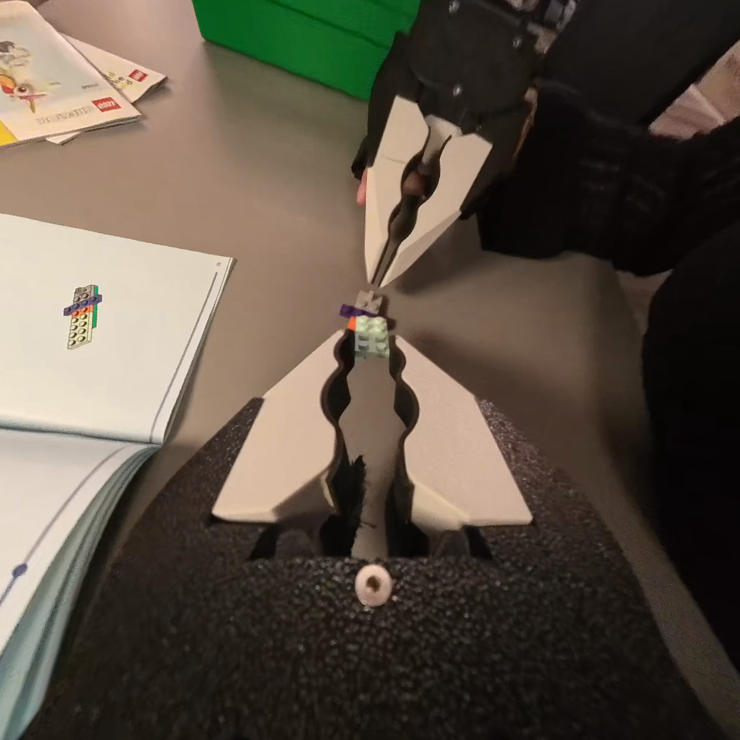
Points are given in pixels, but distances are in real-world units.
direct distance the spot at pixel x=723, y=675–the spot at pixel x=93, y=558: 0.30 m
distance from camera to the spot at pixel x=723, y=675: 0.16 m
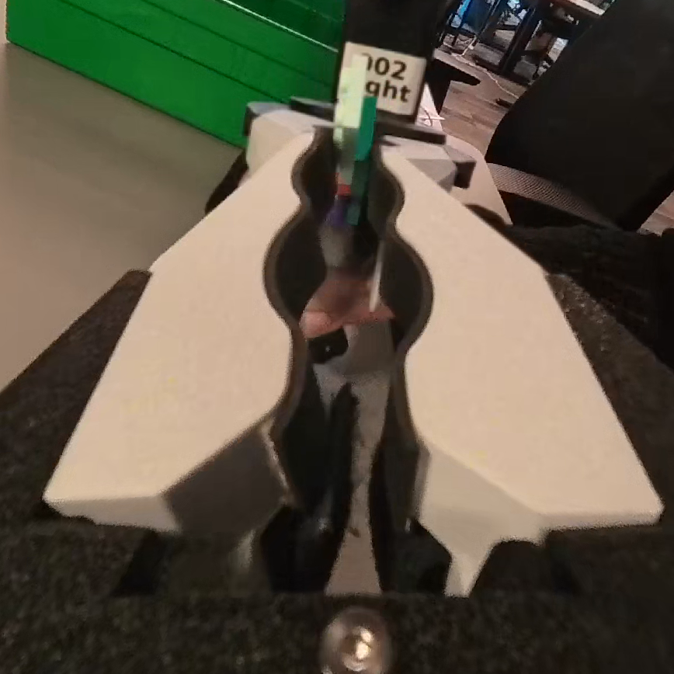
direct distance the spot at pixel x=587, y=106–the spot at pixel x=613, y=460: 1.16 m
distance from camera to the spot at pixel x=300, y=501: 0.27 m
